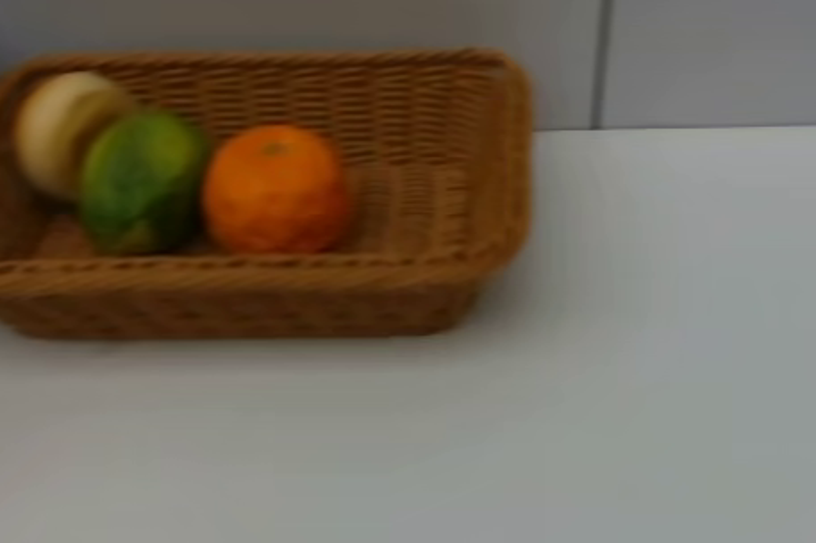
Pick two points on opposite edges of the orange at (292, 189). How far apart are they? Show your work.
Actual span ≈ 7.1 cm
Edges: (204, 189), (347, 189)
Span in the image = 347 − 204 = 143 px
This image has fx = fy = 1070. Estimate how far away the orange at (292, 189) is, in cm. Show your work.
Depth = focal length × actual span / span in the image = 1070 × 7.1 / 143 = 53.1 cm
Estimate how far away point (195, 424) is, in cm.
51.3
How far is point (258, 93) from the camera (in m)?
0.612
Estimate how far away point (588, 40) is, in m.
0.627
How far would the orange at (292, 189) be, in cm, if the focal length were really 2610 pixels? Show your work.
Depth = focal length × actual span / span in the image = 2610 × 7.1 / 143 = 129.6 cm
